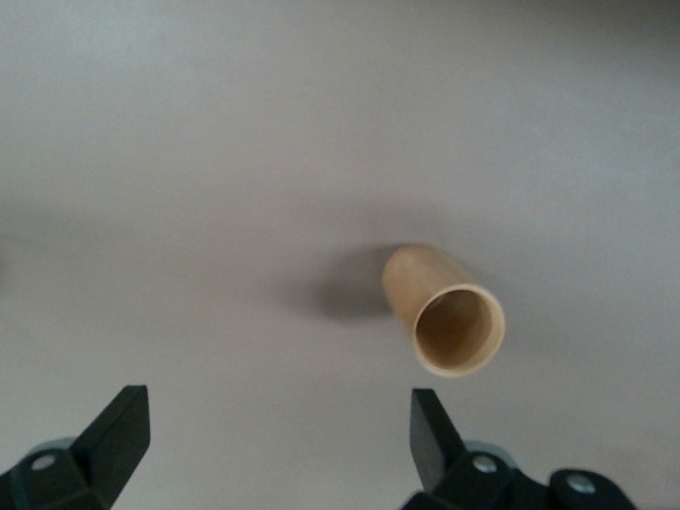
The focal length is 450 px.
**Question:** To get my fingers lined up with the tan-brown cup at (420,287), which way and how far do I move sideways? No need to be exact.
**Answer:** right by 105 millimeters

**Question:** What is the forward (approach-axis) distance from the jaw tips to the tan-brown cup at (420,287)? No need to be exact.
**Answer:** 221 millimeters

